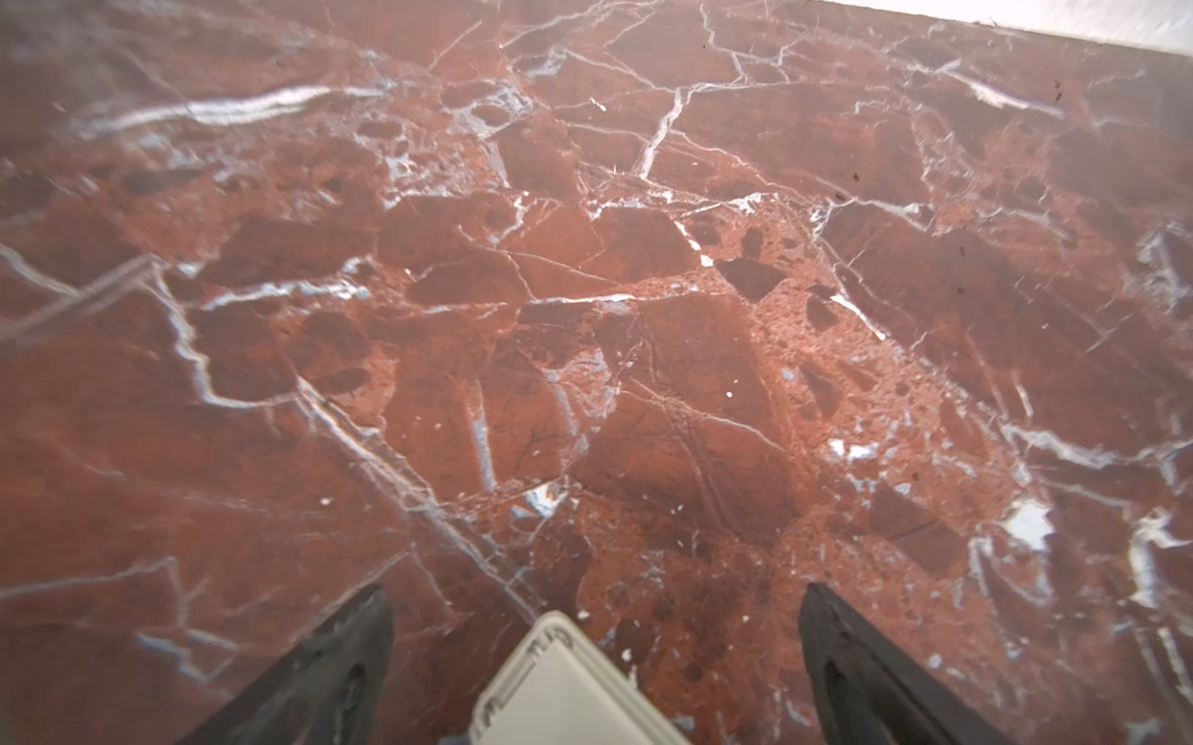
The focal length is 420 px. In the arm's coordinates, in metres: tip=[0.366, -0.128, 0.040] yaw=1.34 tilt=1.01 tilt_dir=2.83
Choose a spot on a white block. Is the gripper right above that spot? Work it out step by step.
White block: at (567, 683)
Spot straight below the gripper: (578, 618)
Offset right in the picture ≈ -0.005 m
Offset up in the picture ≈ -0.013 m
Picture right, in the arm's axes = (cos(yaw), sin(yaw)) = (cos(1.34), sin(1.34)) = (0.229, 0.973)
Picture up, in the arm's axes = (-sin(yaw), cos(yaw)) = (-0.973, 0.229)
Move = offset right × picture right + offset up × picture up = -0.005 × (0.229, 0.973) + (-0.013) × (-0.973, 0.229) = (0.012, -0.008) m
Goal = tip + move = (0.366, -0.128) + (0.012, -0.008) = (0.378, -0.136) m
Length of the move = √(0.012² + (-0.008)²) = 0.014 m
Lined up (within 0.02 m)? 0.014 < 0.02, so yes
